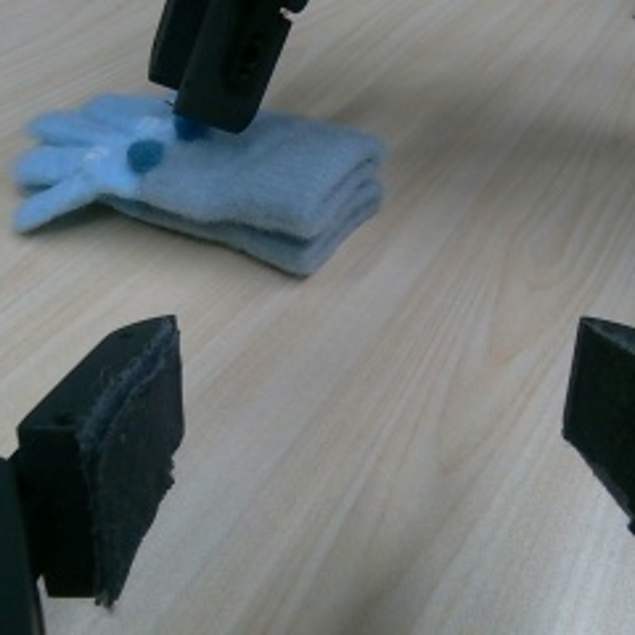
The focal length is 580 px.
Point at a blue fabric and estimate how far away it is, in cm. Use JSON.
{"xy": [268, 191], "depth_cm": 18.6}
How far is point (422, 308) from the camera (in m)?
0.191
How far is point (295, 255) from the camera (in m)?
0.189
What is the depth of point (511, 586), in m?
0.135
